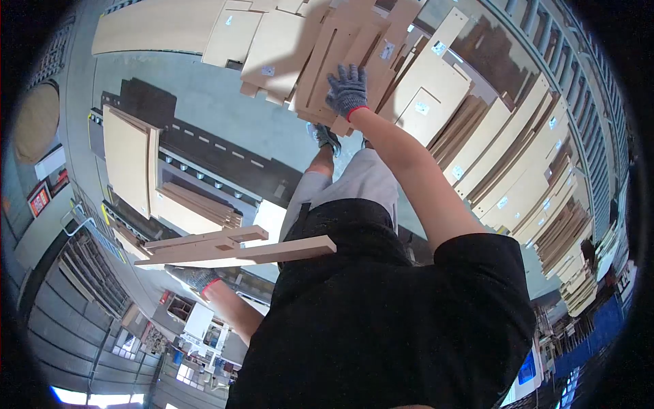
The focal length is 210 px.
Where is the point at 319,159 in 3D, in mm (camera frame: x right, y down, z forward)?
(-13, -276, 1086)

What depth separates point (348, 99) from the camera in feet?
1.628

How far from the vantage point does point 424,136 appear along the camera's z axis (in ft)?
2.568

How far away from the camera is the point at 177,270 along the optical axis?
0.429 m

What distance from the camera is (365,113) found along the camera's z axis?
18.06 inches

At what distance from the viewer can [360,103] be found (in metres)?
0.501

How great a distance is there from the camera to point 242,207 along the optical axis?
1.352m

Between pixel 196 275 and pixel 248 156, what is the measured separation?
119.8 centimetres

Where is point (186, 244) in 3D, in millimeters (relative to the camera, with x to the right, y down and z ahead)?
(-328, 79, 426)

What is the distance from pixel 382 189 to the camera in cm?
53.6

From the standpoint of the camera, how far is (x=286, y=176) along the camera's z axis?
1.513 m

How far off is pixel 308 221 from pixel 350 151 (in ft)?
3.447

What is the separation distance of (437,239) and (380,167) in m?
0.387

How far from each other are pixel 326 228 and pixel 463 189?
2.132 ft

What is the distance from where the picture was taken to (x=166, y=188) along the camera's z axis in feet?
4.108

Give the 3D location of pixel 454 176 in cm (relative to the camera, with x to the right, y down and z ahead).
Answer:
(53.5, -14.6, 71.5)
